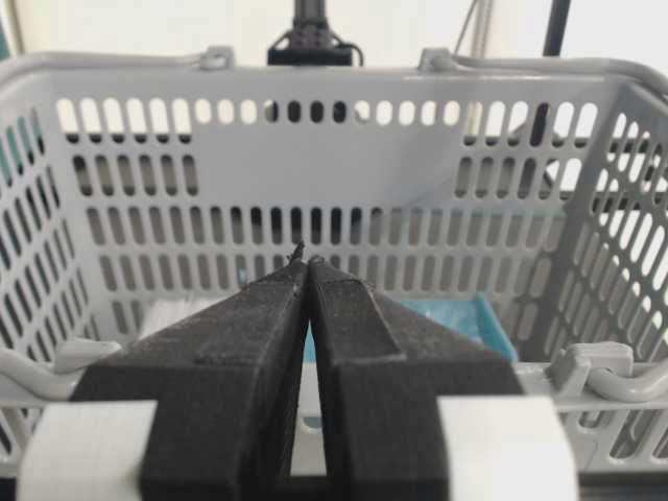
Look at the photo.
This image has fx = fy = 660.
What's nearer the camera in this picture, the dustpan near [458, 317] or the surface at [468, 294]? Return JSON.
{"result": "dustpan near [458, 317]"}
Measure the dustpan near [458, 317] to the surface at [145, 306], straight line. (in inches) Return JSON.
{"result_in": 10.4}
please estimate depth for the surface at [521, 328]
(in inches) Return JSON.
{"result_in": 23.3}
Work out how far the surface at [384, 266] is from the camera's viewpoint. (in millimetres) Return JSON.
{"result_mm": 564}
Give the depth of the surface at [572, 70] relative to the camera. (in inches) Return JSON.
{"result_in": 18.2}
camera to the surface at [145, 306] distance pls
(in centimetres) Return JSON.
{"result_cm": 56.9}
